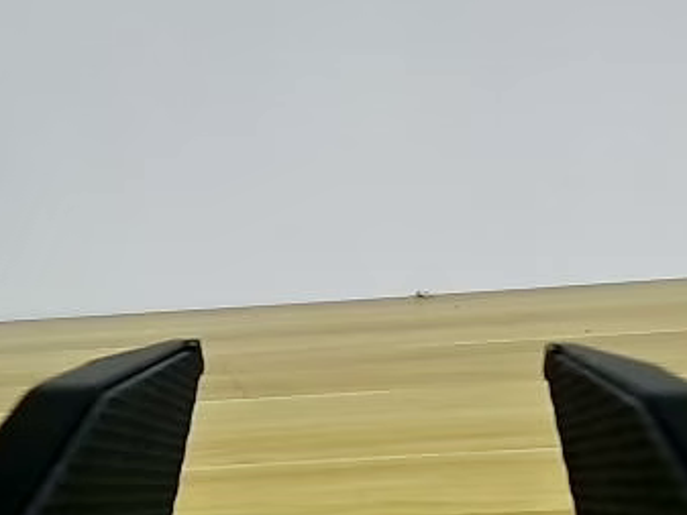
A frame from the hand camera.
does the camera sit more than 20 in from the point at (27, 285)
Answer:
yes
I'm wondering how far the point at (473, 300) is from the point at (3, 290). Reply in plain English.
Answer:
23.0 in or so.
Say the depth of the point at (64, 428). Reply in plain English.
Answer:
It's 2.5 in away.
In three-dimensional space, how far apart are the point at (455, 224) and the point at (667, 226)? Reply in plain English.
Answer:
Close to 9.2 in.
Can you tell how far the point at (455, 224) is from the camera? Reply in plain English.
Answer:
28.2 in, roughly.
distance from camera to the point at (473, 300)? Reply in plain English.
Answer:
Maybe 29.5 in.
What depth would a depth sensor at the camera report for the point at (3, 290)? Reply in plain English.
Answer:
Roughly 30.5 in.
